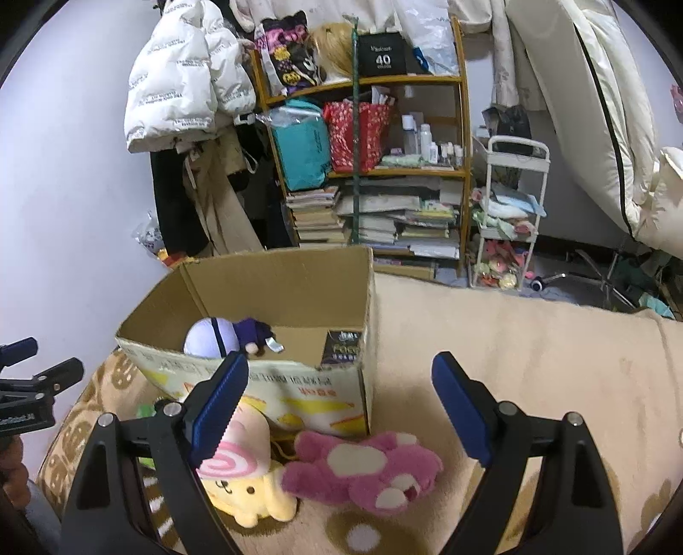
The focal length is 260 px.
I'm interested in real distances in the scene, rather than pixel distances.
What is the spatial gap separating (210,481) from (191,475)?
0.180 meters

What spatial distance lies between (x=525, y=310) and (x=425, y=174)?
64.5 centimetres

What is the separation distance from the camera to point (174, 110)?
0.499m

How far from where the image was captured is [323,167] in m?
0.873

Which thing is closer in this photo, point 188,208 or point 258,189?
point 188,208

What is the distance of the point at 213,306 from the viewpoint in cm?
33.5

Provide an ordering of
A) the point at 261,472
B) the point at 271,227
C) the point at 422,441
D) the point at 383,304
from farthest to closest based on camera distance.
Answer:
1. the point at 271,227
2. the point at 383,304
3. the point at 422,441
4. the point at 261,472

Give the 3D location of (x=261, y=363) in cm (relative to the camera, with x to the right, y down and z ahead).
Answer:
(-4.9, 4.9, 15.1)

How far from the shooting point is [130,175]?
2.657ft

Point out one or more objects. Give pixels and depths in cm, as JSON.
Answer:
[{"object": "pink plush", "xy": [366, 473], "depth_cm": 15.0}, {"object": "cardboard box", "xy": [298, 384], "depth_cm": 15.8}]

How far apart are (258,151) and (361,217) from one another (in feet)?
1.785

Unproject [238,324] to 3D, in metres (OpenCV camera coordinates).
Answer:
(-0.121, 0.049, 0.295)

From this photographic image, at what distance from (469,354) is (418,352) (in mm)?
60

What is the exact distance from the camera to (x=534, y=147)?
1.642 feet

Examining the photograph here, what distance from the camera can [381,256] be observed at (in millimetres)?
1077

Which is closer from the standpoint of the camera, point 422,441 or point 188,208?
point 422,441

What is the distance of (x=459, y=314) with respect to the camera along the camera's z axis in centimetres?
32.0

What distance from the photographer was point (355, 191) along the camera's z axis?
2.647ft
